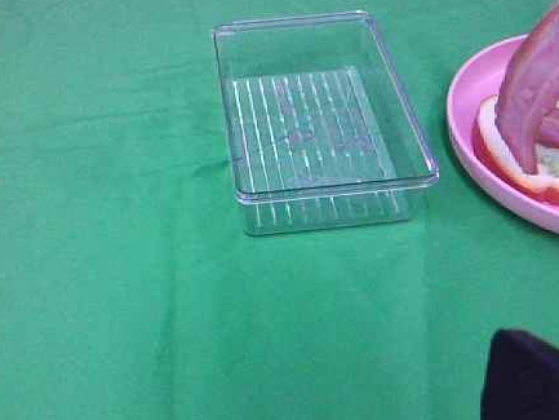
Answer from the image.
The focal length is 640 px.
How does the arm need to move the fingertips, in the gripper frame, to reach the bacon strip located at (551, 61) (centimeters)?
Right: 19.5 centimetres / up: 2.0 centimetres / forward: 28.4 centimetres

